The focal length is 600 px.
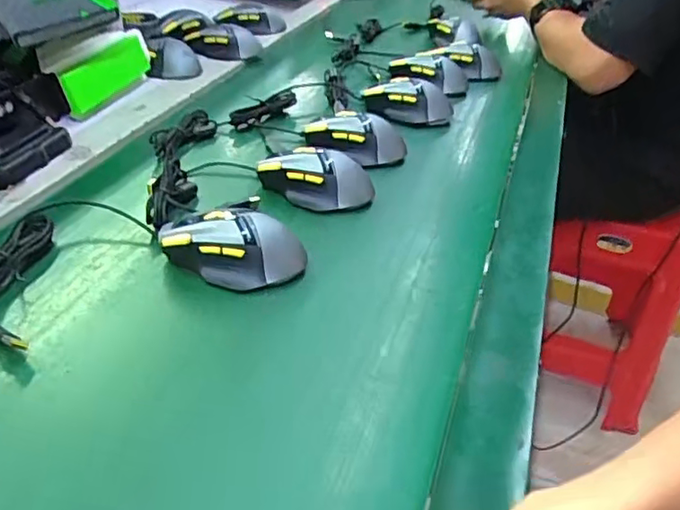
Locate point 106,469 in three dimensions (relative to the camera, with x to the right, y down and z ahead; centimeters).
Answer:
(-19.0, 17.5, 48.7)

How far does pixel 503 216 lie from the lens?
1.962 feet

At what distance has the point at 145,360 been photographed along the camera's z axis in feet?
1.562

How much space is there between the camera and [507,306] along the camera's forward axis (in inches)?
18.92

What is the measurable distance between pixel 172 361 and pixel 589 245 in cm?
87.7

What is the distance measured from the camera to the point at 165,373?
1.584 feet

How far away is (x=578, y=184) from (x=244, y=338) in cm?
74.0

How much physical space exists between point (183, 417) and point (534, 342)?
289 mm

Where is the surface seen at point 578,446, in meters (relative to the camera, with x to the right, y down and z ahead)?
(0.522, 0.419, 1.304)

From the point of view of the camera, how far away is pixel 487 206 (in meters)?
0.613

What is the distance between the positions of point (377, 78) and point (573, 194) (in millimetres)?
413

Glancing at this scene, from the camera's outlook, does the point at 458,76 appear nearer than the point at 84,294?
No

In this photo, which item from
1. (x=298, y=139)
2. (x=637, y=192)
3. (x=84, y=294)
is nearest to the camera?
(x=84, y=294)

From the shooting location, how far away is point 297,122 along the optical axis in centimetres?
72.4

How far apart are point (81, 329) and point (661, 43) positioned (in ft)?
2.929

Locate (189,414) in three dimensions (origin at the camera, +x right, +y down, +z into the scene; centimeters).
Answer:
(-12.5, 13.2, 49.6)

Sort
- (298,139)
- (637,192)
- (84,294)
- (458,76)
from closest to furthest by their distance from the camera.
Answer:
(84,294) < (298,139) < (458,76) < (637,192)

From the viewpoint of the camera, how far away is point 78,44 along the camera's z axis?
27.93 inches

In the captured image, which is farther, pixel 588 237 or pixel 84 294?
pixel 588 237

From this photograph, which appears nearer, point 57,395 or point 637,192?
point 57,395

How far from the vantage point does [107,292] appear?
1.484 feet

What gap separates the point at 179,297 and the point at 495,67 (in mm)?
686

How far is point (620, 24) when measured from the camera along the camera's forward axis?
0.897 meters
